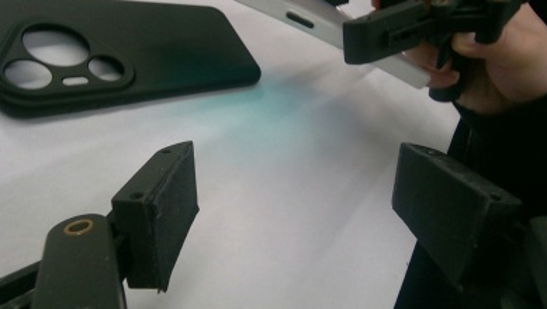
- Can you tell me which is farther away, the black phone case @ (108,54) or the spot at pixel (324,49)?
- The spot at pixel (324,49)
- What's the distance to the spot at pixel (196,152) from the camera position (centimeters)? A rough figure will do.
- About 18 cm
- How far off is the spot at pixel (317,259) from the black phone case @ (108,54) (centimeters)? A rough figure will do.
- About 17 cm
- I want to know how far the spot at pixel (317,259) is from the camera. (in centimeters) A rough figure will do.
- About 19 cm
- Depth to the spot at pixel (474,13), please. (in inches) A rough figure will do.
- About 6 in
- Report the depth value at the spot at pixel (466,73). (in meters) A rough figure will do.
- About 0.25 m
